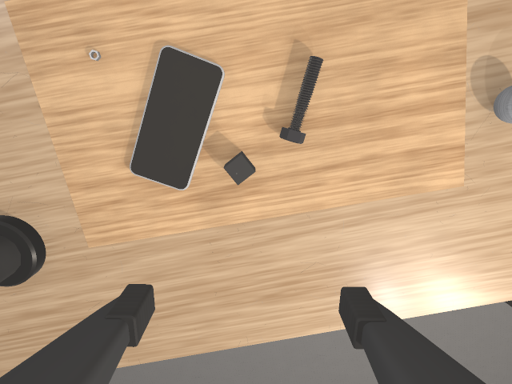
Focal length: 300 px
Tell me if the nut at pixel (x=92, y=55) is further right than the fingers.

Nope.

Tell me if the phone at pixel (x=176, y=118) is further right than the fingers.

Nope.

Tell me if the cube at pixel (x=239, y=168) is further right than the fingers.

Nope.

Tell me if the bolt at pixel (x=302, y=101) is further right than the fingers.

Yep.

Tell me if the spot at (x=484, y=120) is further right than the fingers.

Yep.

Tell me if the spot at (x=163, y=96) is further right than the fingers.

Nope.

